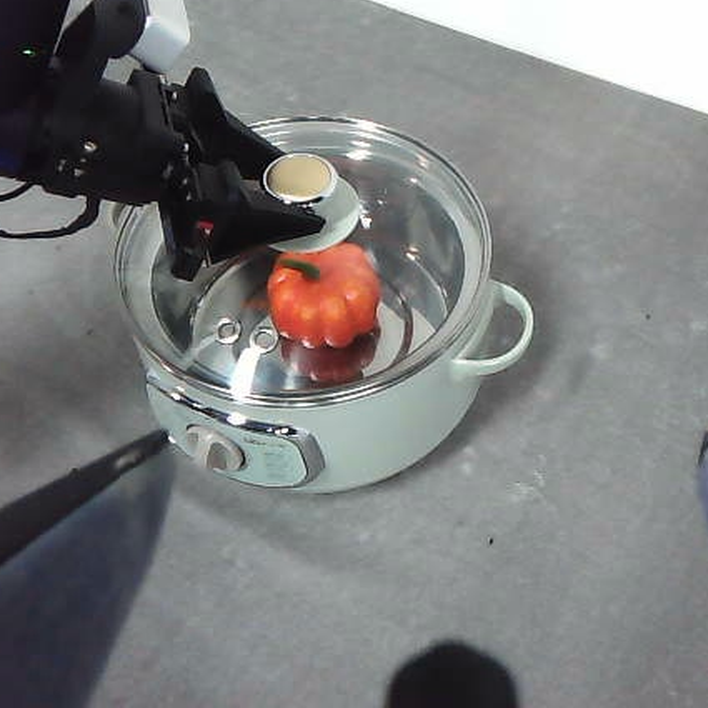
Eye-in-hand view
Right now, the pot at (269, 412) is 311 mm from the gripper tips.
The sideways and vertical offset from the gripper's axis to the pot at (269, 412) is 96 mm left and 139 mm down.
